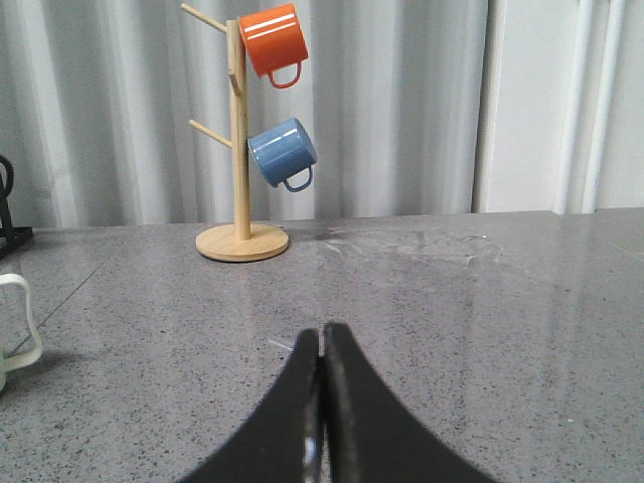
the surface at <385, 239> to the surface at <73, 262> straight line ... 41.4 cm
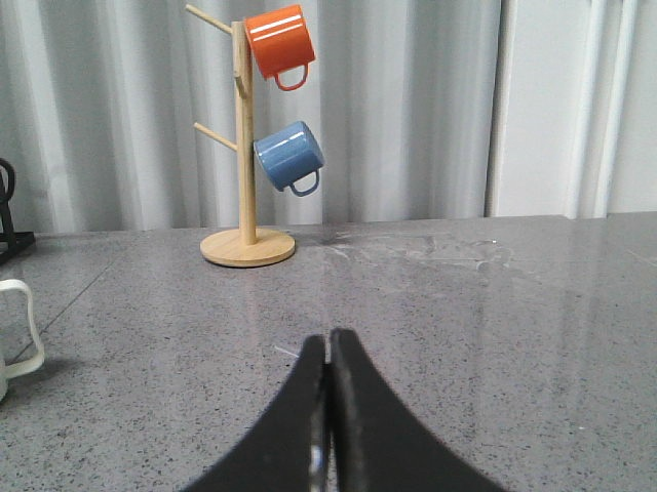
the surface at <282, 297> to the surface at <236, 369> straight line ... 13.6 cm
